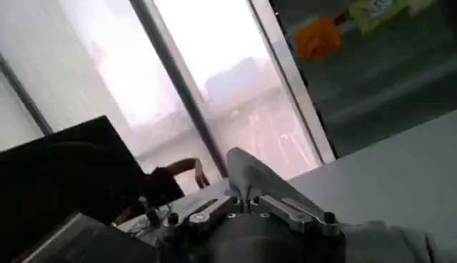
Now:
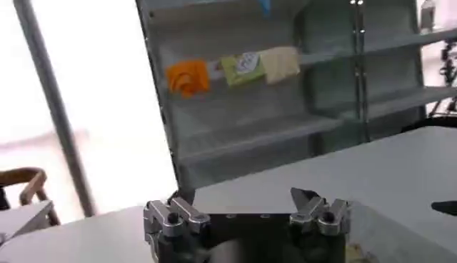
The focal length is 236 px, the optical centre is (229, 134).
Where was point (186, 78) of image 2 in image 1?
[317, 40]
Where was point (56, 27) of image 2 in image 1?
[177, 38]
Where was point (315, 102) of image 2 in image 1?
out of view
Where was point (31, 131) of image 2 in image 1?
[178, 130]
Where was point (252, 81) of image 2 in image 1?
[391, 19]
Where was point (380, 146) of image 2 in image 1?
out of view
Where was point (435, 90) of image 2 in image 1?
out of view
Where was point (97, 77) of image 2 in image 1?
[216, 70]
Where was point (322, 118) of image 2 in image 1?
out of view
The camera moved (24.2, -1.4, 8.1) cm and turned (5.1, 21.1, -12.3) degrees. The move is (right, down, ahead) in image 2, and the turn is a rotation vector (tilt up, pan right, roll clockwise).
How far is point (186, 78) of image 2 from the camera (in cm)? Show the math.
In image 1: (317, 40)
Lens distortion: small
Without the rotation = (317, 40) rotated by (-5.1, -21.1, 12.3) degrees = (240, 79)
Disparity in x = 240 − 186 = 54 px
Pixels from centre = 240 − 229 = 11 px
Depth = (focal length × move right − pixels from centre × move ahead) / disparity = (236 × 24.2 − 11 × 8.1) / 54 = (5711.2 − 89.1) / 54 = 5622.1 / 54 = 104.1 cm
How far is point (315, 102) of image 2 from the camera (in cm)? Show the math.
In image 1: out of view, so can't triangulate
Estimated depth ≈ 157.0 cm
